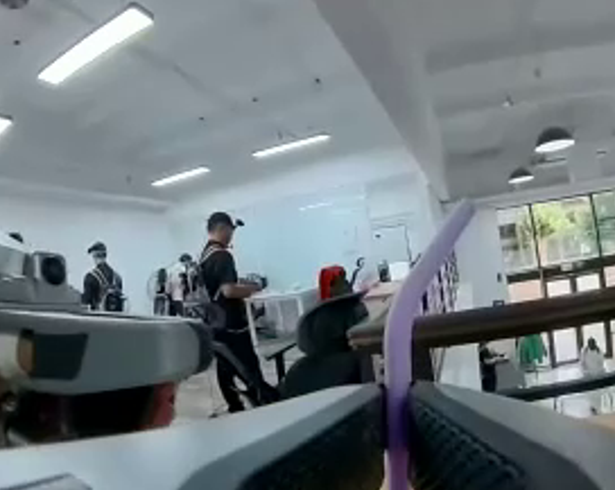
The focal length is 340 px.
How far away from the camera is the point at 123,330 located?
146 mm

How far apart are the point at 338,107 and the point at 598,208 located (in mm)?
5963

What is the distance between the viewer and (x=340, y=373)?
1014mm

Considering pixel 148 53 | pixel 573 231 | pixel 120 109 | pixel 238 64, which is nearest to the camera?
pixel 148 53

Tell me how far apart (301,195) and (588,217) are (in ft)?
20.114

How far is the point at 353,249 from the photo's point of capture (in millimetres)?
5808

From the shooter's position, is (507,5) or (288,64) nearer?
(507,5)

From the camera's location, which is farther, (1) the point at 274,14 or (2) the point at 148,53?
(2) the point at 148,53

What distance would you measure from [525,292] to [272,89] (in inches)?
251.91

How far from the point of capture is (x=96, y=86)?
419.0 cm

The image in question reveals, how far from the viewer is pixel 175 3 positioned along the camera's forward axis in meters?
2.925

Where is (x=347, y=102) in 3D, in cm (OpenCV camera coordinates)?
(57.6, -232.6, 529.1)

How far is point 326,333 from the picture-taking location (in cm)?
103.7

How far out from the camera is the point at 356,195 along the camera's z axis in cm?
578.5

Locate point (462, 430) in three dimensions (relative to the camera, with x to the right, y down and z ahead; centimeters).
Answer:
(3.7, 4.9, 7.6)

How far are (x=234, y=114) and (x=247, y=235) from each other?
2.179 metres

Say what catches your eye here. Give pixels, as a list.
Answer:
- thin purple straw (403, 482)
- person (224, 283)

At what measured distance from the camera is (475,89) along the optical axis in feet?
15.382
